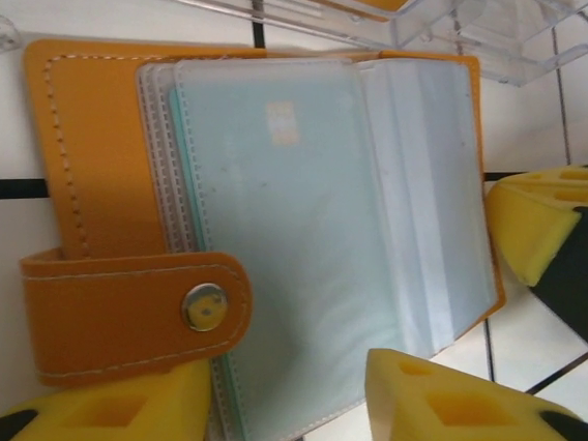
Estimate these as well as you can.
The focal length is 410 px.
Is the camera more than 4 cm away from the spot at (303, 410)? Yes
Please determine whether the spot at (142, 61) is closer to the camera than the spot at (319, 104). Yes
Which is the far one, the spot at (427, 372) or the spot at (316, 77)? spot at (316, 77)
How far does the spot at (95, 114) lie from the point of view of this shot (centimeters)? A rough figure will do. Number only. 8
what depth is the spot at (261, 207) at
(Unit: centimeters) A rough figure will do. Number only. 10
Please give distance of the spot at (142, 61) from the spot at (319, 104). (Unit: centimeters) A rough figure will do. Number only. 5
